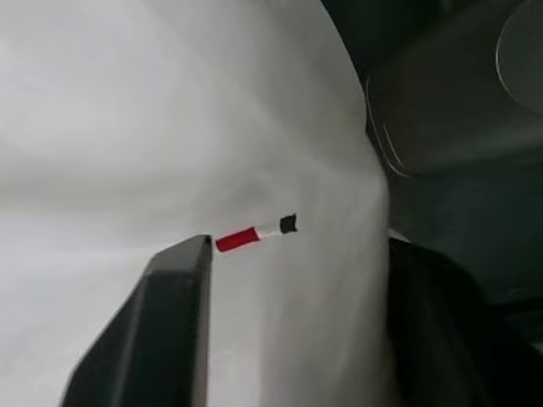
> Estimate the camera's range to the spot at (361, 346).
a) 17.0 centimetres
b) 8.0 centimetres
b
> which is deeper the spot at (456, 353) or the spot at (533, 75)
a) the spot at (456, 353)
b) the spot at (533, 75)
b
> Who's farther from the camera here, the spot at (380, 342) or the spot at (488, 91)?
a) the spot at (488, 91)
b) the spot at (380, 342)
a
